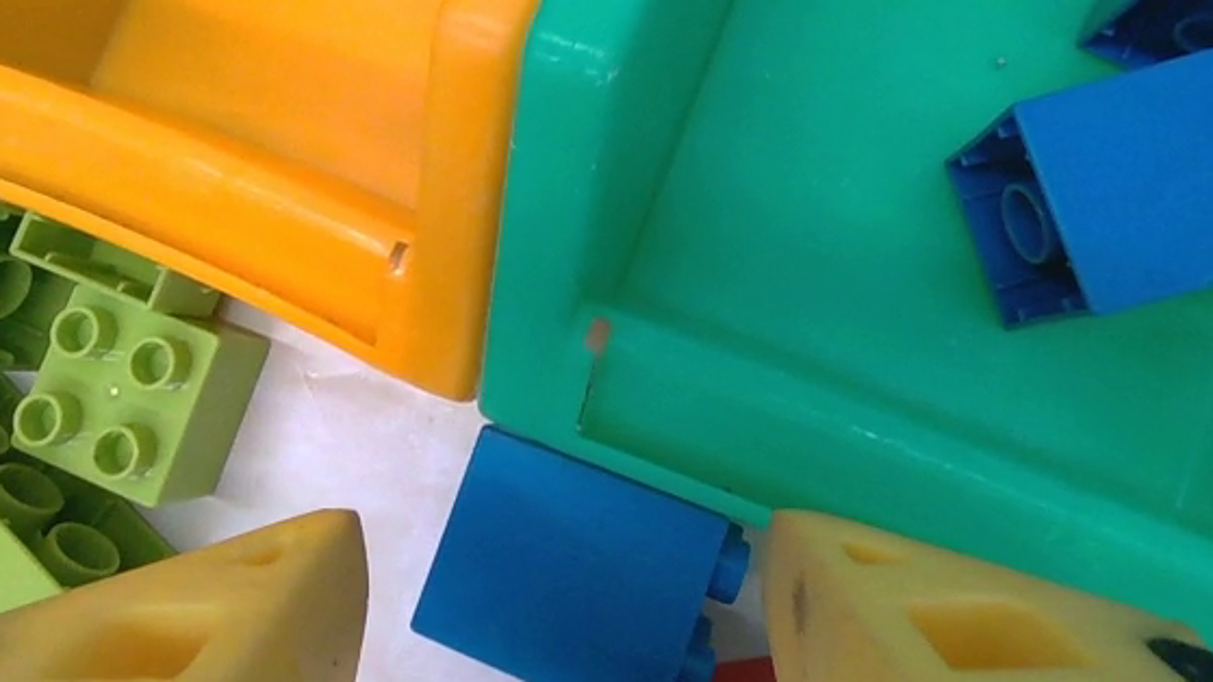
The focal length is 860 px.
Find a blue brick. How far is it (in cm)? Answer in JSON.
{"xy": [565, 585], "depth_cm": 12.1}
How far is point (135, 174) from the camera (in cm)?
13.4
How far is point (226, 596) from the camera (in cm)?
7.1
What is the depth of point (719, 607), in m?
0.147
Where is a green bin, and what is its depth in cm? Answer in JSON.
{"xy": [582, 135], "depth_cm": 9.2}
